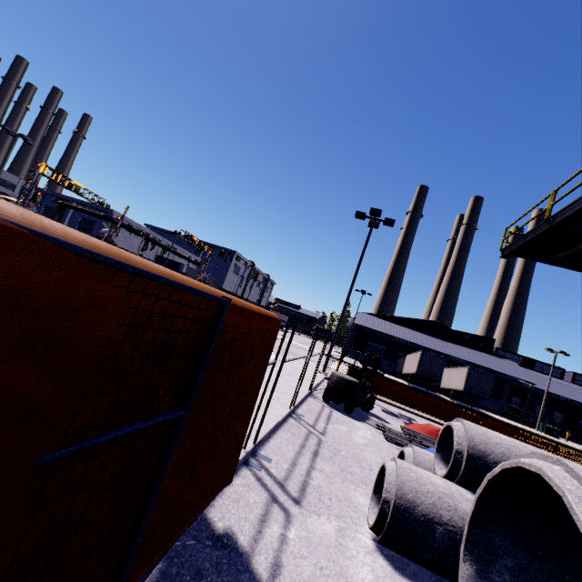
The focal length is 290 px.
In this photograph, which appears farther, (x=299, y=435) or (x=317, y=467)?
(x=299, y=435)

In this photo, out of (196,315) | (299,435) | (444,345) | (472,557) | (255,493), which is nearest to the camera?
(196,315)

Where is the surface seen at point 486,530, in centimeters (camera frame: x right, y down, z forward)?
(204, 251, 304)

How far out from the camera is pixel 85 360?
37.5 inches

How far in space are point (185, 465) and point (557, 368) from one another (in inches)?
2689

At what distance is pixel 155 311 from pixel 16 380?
19.6 inches

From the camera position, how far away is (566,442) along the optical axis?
1284 inches

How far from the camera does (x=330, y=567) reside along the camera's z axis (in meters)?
3.06

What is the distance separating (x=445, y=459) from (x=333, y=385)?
18.6 ft

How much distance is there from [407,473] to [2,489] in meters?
4.32

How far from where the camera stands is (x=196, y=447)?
2148 mm

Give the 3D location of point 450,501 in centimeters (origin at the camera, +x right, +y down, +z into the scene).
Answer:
(200, 264, 365)

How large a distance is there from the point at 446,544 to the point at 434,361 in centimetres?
3241

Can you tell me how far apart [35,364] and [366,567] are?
4.08 meters

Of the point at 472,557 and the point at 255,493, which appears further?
the point at 255,493

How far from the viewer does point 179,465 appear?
196 centimetres

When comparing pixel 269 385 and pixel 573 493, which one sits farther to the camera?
pixel 269 385

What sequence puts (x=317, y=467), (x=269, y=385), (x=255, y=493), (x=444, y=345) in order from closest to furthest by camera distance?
1. (x=255, y=493)
2. (x=317, y=467)
3. (x=269, y=385)
4. (x=444, y=345)

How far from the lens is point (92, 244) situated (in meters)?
0.90

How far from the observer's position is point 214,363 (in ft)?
6.47

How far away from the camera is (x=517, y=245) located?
1052 cm

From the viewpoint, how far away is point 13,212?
2.25 feet

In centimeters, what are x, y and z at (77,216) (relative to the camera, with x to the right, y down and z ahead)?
(-4092, -1422, 5584)
